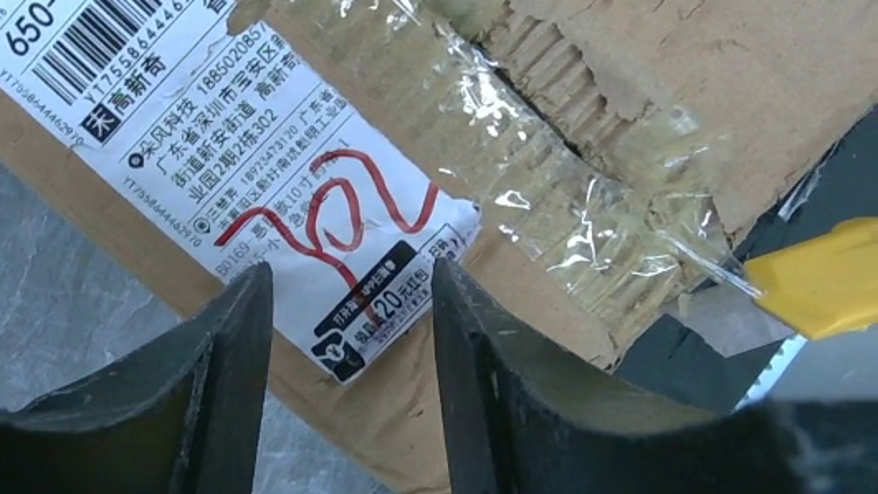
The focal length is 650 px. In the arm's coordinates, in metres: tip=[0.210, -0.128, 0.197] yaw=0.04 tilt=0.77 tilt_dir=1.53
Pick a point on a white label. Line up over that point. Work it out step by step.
White label: at (78, 2)
Where the gripper would land: (351, 276)
Offset right in the image ≈ -0.058 m
Offset up in the image ≈ 0.061 m
Image right, in the arm's axes = (cos(yaw), sin(yaw)) = (cos(0.04), sin(0.04)) = (0.999, 0.040)
Image up, in the arm's axes = (-sin(yaw), cos(yaw)) = (-0.040, 0.999)
Move = offset right · image right + offset up · image up = -0.058 · (0.999, 0.040) + 0.061 · (-0.040, 0.999) = (-0.060, 0.059) m
New position = tip + move = (0.210, -0.128) + (-0.060, 0.059) = (0.150, -0.069) m
Length of the move = √((-0.060)² + 0.059²) = 0.084 m
Already lined up (within 0.02 m)? 0.084 ≥ 0.02, so no
